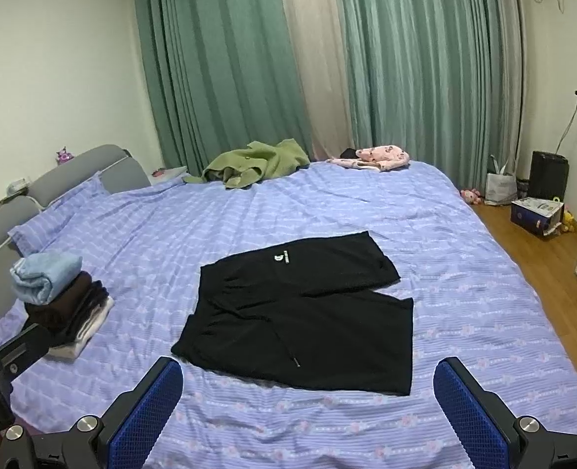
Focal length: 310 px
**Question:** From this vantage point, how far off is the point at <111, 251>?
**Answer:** 109.9 cm

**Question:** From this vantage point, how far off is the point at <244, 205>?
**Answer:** 127.5 cm

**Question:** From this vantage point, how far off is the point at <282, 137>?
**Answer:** 250.3 cm

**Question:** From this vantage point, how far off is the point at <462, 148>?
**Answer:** 221.1 cm

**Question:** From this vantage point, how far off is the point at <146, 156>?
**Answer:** 257.8 cm

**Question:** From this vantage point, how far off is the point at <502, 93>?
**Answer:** 191.4 cm

